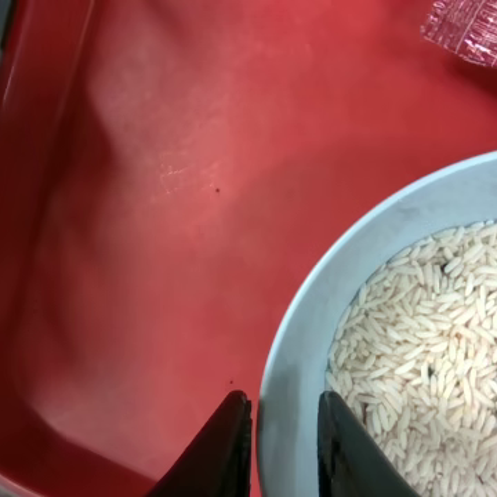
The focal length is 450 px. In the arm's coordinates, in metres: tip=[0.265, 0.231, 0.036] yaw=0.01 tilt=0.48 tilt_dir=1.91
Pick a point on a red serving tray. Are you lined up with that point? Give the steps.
Red serving tray: at (122, 207)
Where the gripper would land: (308, 360)
Gap right in the picture ≈ -0.065 m
Gap up in the picture ≈ 0.050 m
Picture right, in the arm's axes = (cos(yaw), sin(yaw)) = (cos(0.01), sin(0.01)) = (1.000, 0.010)
Picture up, in the arm's axes = (-sin(yaw), cos(yaw)) = (-0.010, 1.000)
Move = gap right × picture right + gap up × picture up = -0.065 × (1.000, 0.010) + 0.050 × (-0.010, 1.000) = (-0.066, 0.049) m
Goal = tip + move = (0.265, 0.231) + (-0.066, 0.049) = (0.199, 0.280) m
Length of the move = √((-0.066)² + 0.049²) = 0.082 m
Lined up (within 0.02 m)? 0.082 ≥ 0.02, so no
